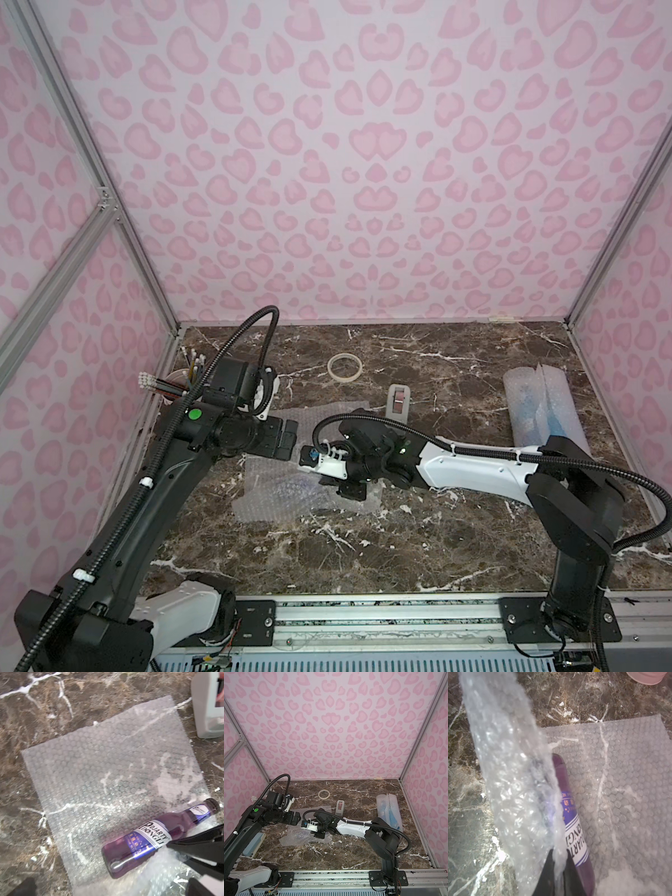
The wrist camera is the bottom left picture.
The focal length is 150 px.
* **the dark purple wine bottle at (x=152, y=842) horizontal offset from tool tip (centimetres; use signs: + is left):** -6.5
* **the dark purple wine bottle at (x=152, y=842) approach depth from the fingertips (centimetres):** 12.0
